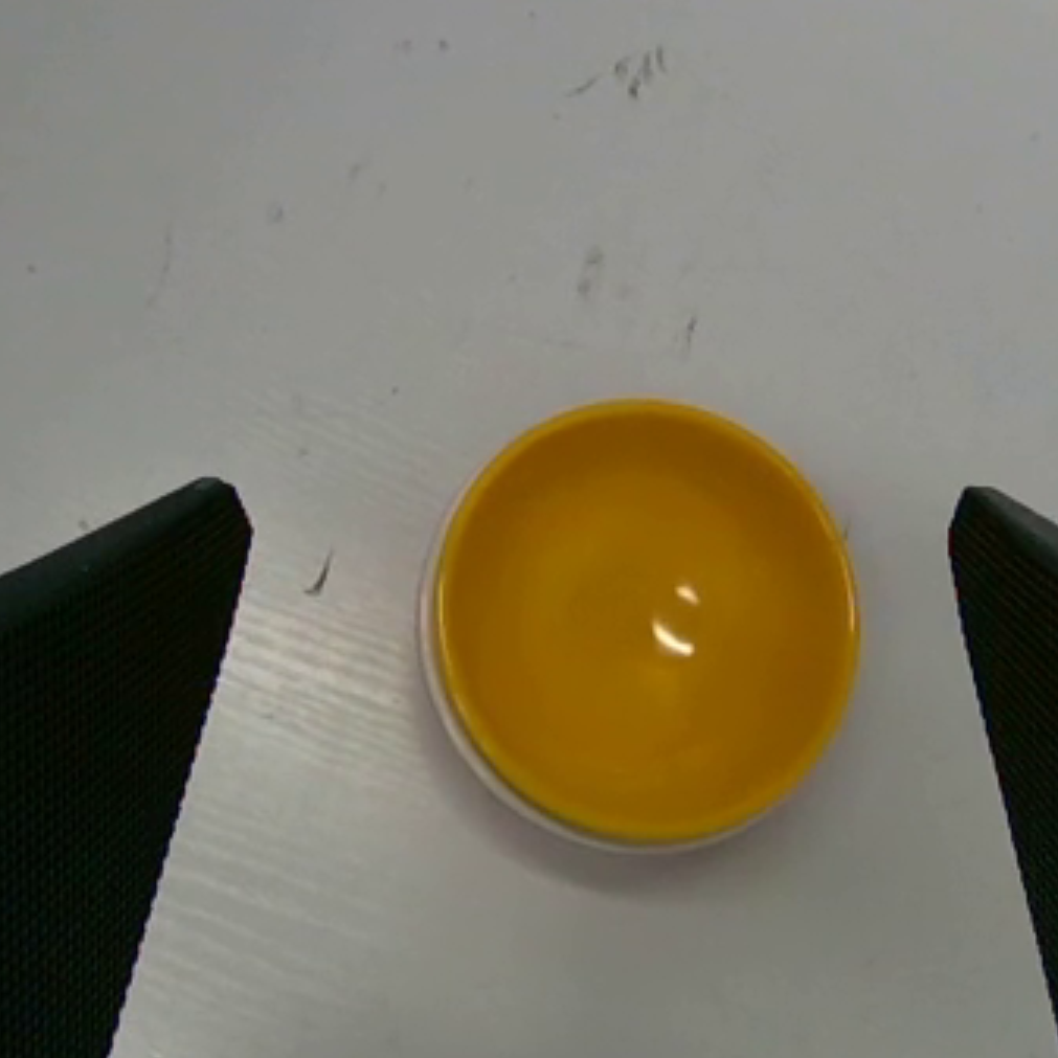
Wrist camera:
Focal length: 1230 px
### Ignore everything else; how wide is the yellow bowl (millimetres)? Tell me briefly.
Just about 111 millimeters.

